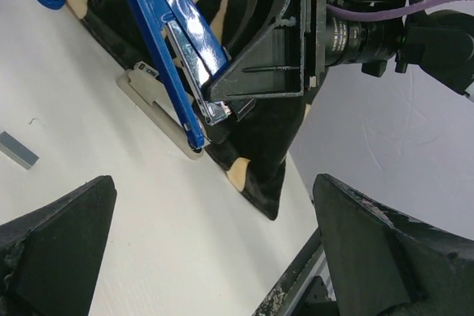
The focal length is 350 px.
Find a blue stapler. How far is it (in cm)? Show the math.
Location: (163, 6)
Edge pixels: (154, 62), (214, 35)
Apparent size = sqrt((214 - 154)**2 + (62 - 35)**2) = 66 px
Real size ~ 5.4 cm
Distance = focal length * real size / apparent size = 350 * 5.4 / 66 = 28.6 cm
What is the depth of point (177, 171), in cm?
45.5
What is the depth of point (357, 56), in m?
0.337
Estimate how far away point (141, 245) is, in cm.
36.9
